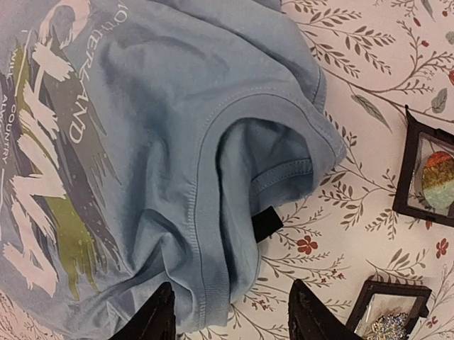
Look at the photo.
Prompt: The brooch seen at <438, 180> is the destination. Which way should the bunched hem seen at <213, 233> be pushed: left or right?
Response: right

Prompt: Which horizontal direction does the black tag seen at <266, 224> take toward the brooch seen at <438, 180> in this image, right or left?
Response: right

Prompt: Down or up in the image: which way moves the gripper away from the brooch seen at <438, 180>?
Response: down

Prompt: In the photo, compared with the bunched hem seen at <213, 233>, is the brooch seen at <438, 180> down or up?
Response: up

